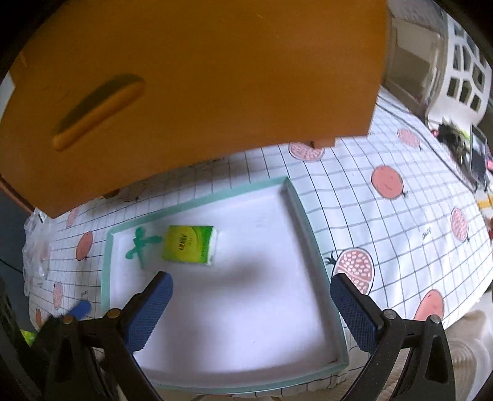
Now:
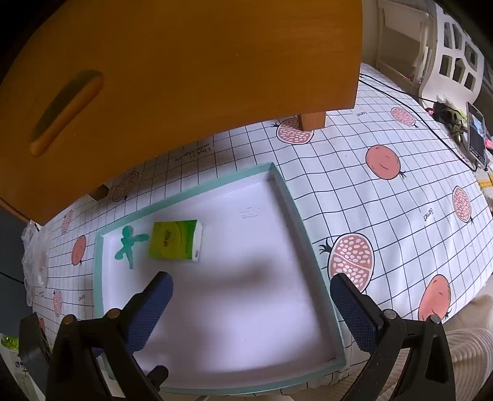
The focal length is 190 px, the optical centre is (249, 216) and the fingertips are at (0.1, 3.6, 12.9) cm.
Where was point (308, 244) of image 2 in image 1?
[318, 254]
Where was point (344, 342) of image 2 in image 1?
[347, 345]
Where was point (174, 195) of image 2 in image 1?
[188, 201]
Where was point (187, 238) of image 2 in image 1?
[203, 243]
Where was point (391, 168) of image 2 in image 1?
[394, 188]
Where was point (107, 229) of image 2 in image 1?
[117, 228]
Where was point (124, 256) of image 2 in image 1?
[135, 256]
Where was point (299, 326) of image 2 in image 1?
[304, 330]
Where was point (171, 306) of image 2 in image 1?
[172, 307]
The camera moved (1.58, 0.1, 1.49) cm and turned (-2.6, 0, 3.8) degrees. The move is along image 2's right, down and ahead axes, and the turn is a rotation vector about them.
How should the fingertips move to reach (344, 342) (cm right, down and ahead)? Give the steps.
Match in image 1: (347, 345)
Lens distortion: too large to triangulate
Depth: about 13.8 cm
Right of the camera: about 9.2 cm
Down from the camera: about 12.2 cm
From the fingertips = (right, down, depth) - fingertips = (9.2, 12.2, 13.8) - (0.1, 3.6, 12.9) = (9.1, 8.6, 0.9) cm
Between the fingers? no
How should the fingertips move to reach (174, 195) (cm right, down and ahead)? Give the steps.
Match in image 1: (188, 201)
Lens distortion: too large to triangulate
Depth: about 23.4 cm
Right of the camera: about -9.8 cm
Down from the camera: about -2.8 cm
From the fingertips = (right, down, depth) - fingertips = (-9.8, -2.8, 23.4) - (0.1, 3.6, 12.9) = (-9.9, -6.4, 10.5) cm
Between the fingers? no
